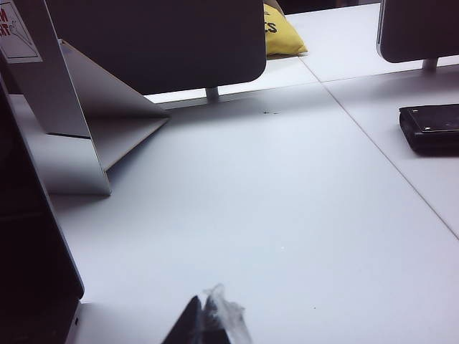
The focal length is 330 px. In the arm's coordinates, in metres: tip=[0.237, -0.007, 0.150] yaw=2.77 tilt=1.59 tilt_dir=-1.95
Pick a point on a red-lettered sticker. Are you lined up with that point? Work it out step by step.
Red-lettered sticker: at (14, 33)
Where the gripper would land, going straight down: below the image
Offset right in the image ~ -0.188 m
Offset up in the image ~ 0.250 m
Image right, in the arm's axes = (cos(yaw), sin(yaw)) = (cos(2.77), sin(2.77)) = (-0.932, 0.363)
Image up, in the arm's axes = (-sin(yaw), cos(yaw)) = (-0.363, -0.932)
Move = offset right * image right + offset up * image up = -0.188 * (-0.932, 0.363) + 0.250 * (-0.363, -0.932) = (0.084, -0.301) m
Goal = tip + move = (0.237, -0.007) + (0.084, -0.301) = (0.321, -0.308) m
Distance to move = sqrt(0.084**2 + (-0.301)**2) = 0.313 m
Lined up (within 0.02 m)? 0.313 >= 0.02, so no
